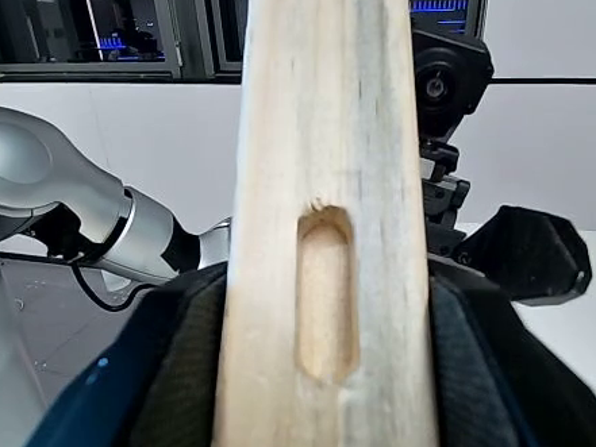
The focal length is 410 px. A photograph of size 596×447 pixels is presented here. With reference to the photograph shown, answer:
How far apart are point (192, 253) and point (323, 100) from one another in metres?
0.30

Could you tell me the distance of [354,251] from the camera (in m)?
0.08

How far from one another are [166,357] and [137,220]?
0.30 m

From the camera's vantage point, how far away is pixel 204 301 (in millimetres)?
75

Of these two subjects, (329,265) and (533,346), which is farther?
(329,265)

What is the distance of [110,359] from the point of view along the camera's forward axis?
0.06 metres

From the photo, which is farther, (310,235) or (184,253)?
(184,253)

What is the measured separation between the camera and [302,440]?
70 millimetres

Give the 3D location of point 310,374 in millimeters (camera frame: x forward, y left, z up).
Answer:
(75, -2, -28)

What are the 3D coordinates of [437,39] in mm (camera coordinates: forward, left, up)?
(189, -64, 84)

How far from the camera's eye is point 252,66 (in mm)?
102

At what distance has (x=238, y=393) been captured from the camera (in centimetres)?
7.3

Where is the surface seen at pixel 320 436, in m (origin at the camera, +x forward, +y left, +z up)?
(0.070, -0.004, -0.037)

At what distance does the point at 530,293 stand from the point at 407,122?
0.08 meters

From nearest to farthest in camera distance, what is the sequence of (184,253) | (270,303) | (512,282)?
(270,303) < (512,282) < (184,253)

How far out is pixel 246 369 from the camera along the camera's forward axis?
0.07 metres

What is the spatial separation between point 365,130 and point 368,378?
0.05 metres

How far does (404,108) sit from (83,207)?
28.6cm

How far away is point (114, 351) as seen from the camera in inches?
2.51

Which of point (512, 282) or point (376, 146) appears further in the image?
point (512, 282)

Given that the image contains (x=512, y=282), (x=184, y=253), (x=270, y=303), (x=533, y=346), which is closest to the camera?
(x=533, y=346)

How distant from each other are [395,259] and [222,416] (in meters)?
0.04

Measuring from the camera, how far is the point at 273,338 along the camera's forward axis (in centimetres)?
7.6
